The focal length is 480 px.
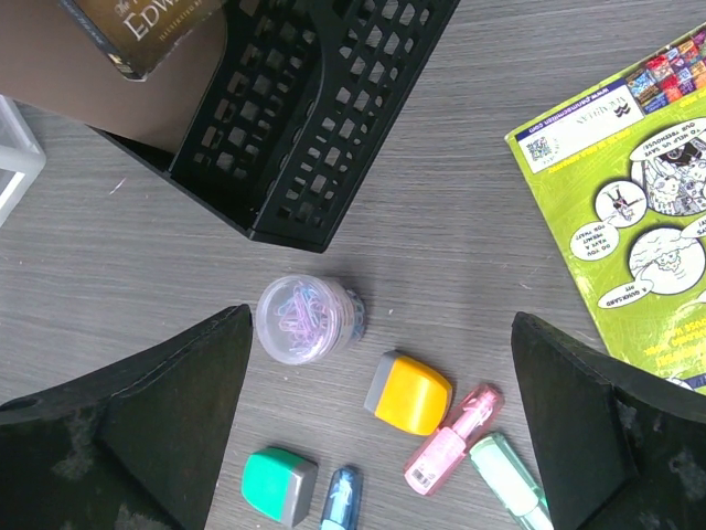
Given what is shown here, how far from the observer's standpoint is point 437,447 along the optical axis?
310mm

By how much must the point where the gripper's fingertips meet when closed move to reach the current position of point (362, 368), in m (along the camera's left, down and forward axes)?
(0.000, 0.059, 0.203)

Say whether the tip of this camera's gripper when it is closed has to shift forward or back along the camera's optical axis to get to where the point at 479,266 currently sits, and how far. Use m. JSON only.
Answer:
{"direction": "forward", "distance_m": 0.170}

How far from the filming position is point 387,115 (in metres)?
0.347

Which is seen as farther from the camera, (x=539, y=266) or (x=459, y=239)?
(x=459, y=239)

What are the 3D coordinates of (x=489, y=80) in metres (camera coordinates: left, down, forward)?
(-0.095, -0.129, 0.325)

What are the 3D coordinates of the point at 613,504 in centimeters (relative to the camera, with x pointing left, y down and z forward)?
(-4.6, 4.2, 7.9)

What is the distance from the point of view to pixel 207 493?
4.73 inches

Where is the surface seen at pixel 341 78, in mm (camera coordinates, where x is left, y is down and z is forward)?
(7, -112, 288)

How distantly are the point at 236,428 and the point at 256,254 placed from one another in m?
0.145

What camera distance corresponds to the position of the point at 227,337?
5.22 inches

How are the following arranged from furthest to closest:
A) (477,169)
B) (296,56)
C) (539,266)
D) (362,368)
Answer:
1. (296,56)
2. (362,368)
3. (477,169)
4. (539,266)

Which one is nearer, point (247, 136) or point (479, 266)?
point (479, 266)

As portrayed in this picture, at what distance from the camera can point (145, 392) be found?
88mm

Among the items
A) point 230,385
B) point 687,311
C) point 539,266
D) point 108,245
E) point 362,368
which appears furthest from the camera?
point 108,245

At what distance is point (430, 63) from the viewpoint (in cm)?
34.6

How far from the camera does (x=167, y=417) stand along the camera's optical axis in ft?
0.318

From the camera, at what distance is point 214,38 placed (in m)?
0.352

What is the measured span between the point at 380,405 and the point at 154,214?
0.927 feet

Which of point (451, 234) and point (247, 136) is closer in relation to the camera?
point (451, 234)

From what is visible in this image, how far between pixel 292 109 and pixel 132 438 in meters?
0.344

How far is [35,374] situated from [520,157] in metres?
0.522

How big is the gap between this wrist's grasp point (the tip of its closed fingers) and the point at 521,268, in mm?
189

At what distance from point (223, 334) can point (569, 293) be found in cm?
23.8

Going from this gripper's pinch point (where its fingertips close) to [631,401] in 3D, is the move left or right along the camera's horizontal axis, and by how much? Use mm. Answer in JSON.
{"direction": "right", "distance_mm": 38}

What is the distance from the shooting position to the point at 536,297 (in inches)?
11.87

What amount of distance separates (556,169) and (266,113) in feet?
0.741
